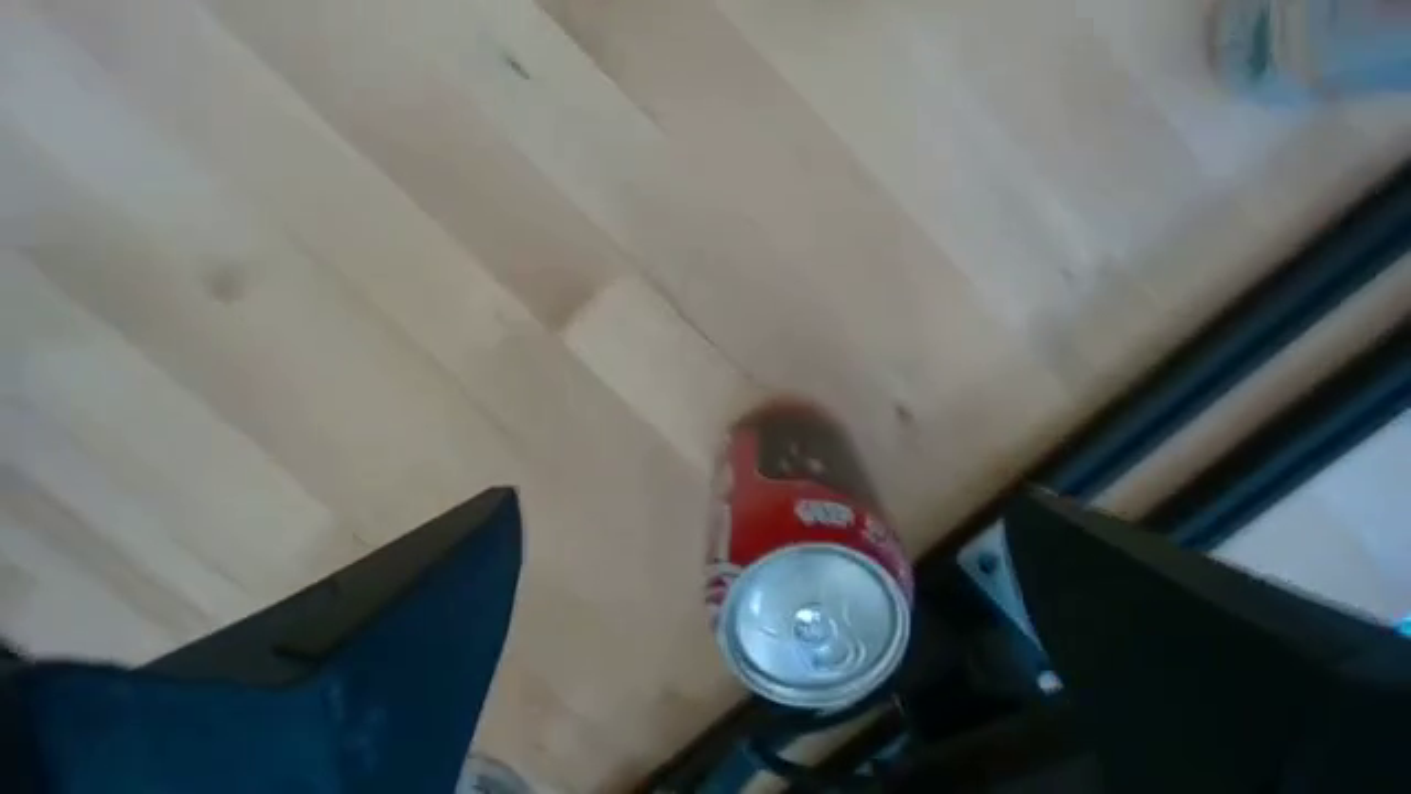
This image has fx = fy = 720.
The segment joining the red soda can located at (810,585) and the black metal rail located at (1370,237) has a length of 26.6 centimeters.
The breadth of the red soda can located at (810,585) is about 5.8 centimeters.
